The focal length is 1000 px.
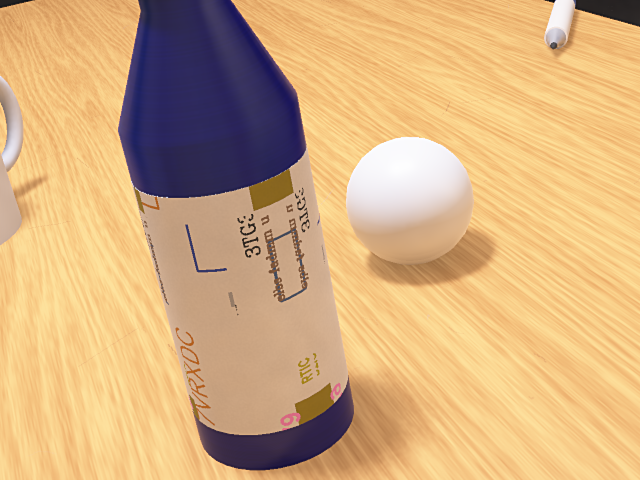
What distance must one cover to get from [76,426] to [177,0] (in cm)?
17.7

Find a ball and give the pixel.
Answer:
[409,200]

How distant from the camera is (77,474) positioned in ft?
1.166

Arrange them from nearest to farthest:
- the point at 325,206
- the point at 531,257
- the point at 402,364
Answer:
the point at 402,364 < the point at 531,257 < the point at 325,206

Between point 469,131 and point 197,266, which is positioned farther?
point 469,131

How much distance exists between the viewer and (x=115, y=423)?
0.380m

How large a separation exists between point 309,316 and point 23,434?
0.440ft

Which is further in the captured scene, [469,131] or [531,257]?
[469,131]

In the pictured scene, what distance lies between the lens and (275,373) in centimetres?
32.4

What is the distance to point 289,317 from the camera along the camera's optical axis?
0.319 meters

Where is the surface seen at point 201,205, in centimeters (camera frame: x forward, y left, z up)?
(29.7, 3.5, 1.0)

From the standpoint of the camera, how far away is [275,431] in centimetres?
33.3

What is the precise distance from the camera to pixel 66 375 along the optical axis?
0.418 meters

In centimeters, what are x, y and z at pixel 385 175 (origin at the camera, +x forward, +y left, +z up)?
(42.5, -2.8, 2.7)

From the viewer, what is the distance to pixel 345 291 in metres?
0.443

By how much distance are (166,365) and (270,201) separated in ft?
0.443

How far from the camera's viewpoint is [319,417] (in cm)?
33.9

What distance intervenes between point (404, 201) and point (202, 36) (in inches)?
6.10
